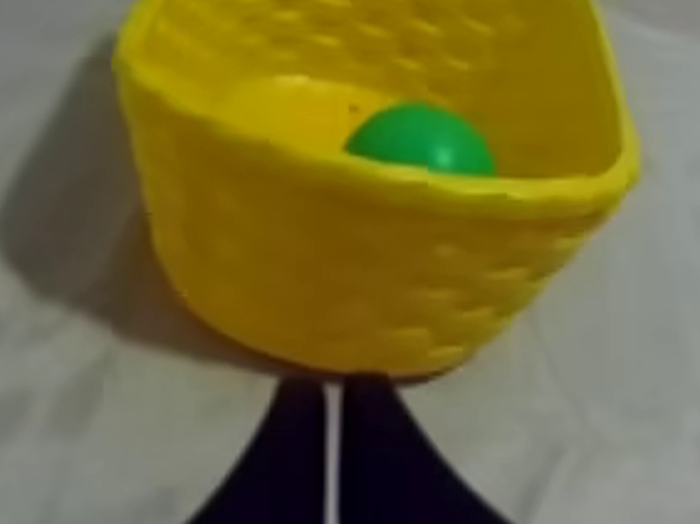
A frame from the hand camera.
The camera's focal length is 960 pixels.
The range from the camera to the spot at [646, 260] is 47.7 cm.
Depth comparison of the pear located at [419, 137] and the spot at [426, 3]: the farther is the spot at [426, 3].
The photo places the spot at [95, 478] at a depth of 31.6 cm.
